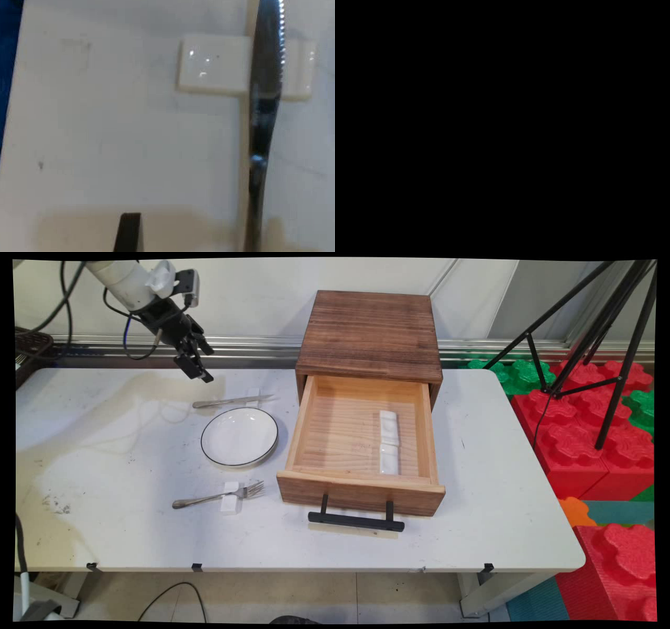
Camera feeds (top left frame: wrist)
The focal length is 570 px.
Query: More than 10 centimeters between the camera and point (234, 194)?
Result: Yes
Query: Less than 20 centimeters between the lens and point (213, 112)?
Result: No
Query: Find the depth of the knife @ (264, 110). Give it in centimeters. Roughly is fine. Use a full sentence.
Result: Relative to the camera, the knife @ (264, 110) sits at a depth of 31 centimeters.
Query: Is point (279, 206) at less than 15 centimeters from the camera?
Result: No
Query: Could you estimate how far point (233, 231) is from the camera in centimeters? Roughly is fine. Tell me briefly.
Result: The depth at point (233, 231) is 32 centimeters.
Query: How far is point (299, 40) from me, looking through this camera in centimeters? Roughly is fine. Tell me briefly.
Result: The camera sees point (299, 40) at a depth of 31 centimeters.
Query: Give me the range from the camera to point (156, 148). Give it in centimeters. Roughly is fine. Tell me briefly.
Result: The distance from the camera to point (156, 148) is 33 centimeters.
